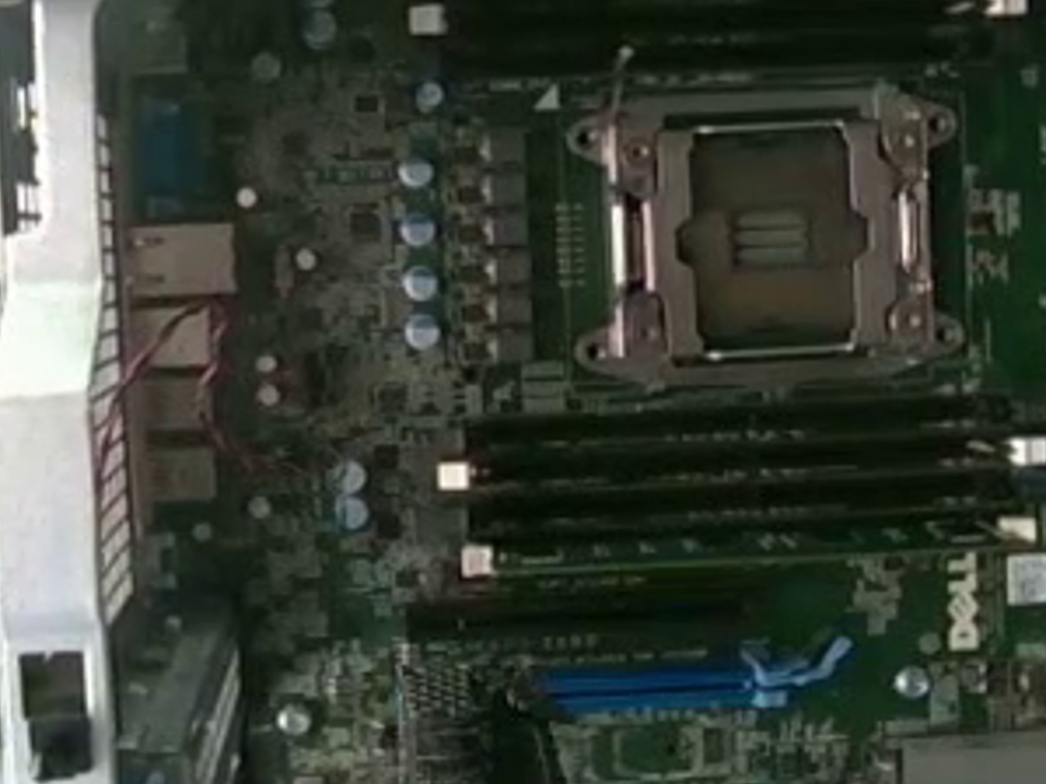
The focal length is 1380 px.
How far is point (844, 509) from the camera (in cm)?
36.0
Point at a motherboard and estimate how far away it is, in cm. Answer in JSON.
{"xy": [708, 334], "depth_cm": 35.9}
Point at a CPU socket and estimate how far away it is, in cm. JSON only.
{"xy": [771, 211], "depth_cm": 35.9}
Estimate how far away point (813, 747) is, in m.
0.367
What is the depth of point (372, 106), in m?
0.355
